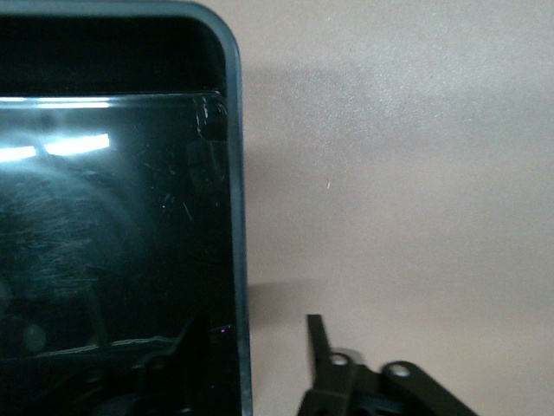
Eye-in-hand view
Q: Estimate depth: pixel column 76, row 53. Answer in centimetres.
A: 11.1 centimetres
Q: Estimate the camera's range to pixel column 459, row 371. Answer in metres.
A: 0.223 metres
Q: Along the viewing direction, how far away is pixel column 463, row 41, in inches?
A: 7.0 inches
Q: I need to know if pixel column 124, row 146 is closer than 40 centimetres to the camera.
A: yes
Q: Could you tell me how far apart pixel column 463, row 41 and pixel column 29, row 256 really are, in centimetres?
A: 26.3 centimetres
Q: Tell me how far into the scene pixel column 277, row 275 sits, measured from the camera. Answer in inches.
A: 7.9 inches
